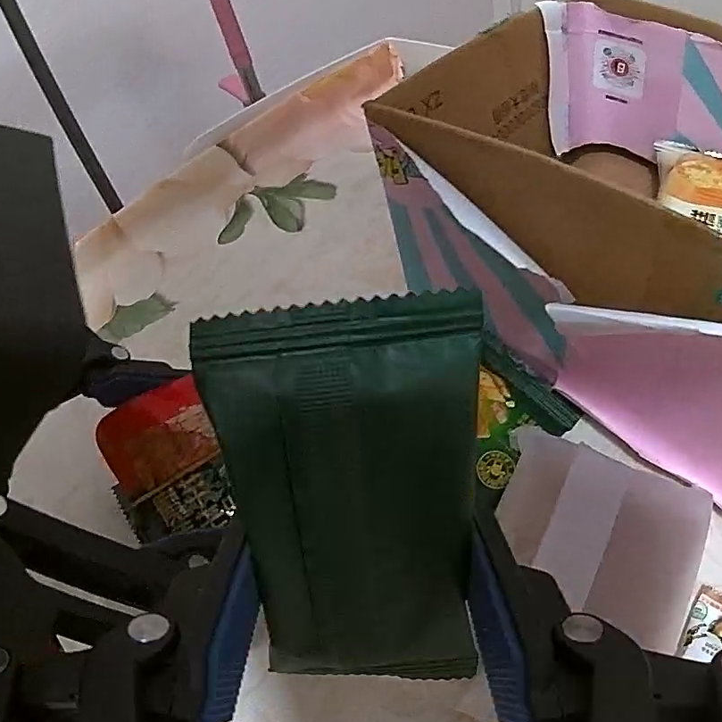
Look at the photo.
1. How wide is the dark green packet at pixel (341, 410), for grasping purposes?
4 cm
